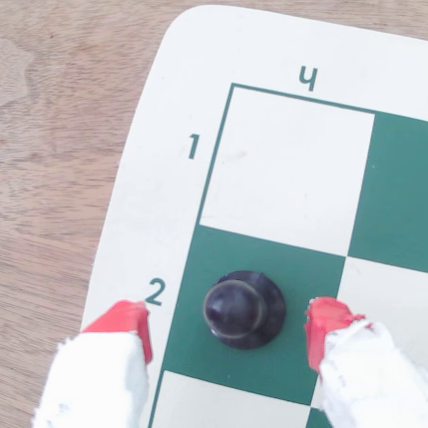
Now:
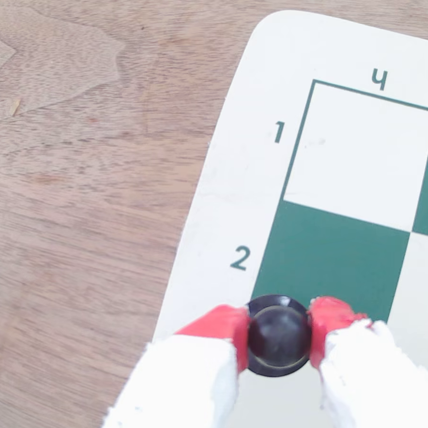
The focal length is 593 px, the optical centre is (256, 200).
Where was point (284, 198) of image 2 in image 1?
[201, 222]
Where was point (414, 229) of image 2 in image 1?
[351, 253]
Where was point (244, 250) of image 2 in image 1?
[159, 283]
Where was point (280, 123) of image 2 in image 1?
[194, 136]
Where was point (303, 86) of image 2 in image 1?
[220, 91]
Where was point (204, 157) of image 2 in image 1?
[114, 178]
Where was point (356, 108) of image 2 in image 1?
[281, 114]
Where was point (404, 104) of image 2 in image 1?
[338, 106]
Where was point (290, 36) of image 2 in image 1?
[207, 35]
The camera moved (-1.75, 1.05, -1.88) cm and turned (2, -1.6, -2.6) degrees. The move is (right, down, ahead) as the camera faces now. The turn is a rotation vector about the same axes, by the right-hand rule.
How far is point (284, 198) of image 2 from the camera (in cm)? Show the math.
In image 1: (201, 222)
Lens distortion: small
Corrected for the turn = (201, 222) rotated by (-2, 1.6, 2.6) degrees = (216, 241)
Disparity in x = 216 - 284 = -68 px
Pixels from centre = 216 - 256 = -40 px
Depth = (focal length * move right - pixels from centre * move ahead) / disparity = (593 * (-1.75) - (-40) * (-1.88)) / (-68) = (-1037.75 - 75.2) / (-68) = -1112.95 / (-68) = 16.4 cm
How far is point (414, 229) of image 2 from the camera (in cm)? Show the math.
In image 1: (351, 253)
Lens distortion: too large to triangulate
Depth: about 15.6 cm
